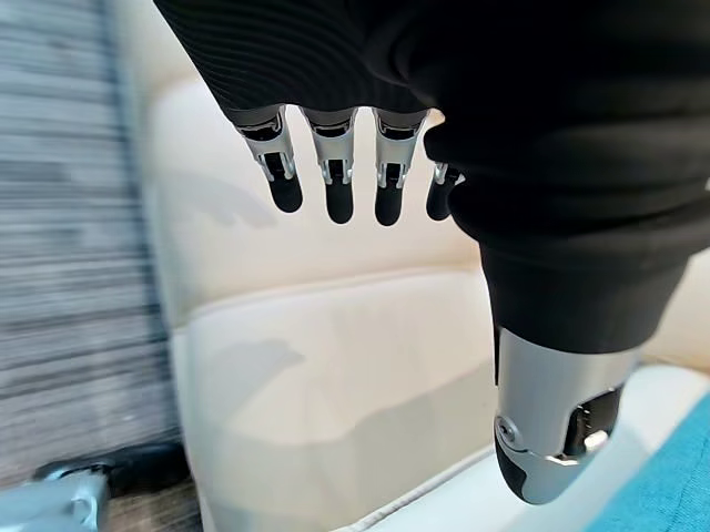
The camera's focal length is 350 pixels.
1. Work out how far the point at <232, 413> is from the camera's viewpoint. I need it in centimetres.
Looks like 26.1 cm.
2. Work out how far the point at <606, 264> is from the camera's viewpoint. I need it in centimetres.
Looks like 5.1 cm.
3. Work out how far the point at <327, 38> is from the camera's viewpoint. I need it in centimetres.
Looks like 6.4 cm.
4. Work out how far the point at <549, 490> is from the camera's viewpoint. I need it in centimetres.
Looks like 8.0 cm.
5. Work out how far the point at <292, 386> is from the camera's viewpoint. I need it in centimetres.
Looks like 25.8 cm.
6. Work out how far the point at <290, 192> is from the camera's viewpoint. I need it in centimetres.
Looks like 16.6 cm.
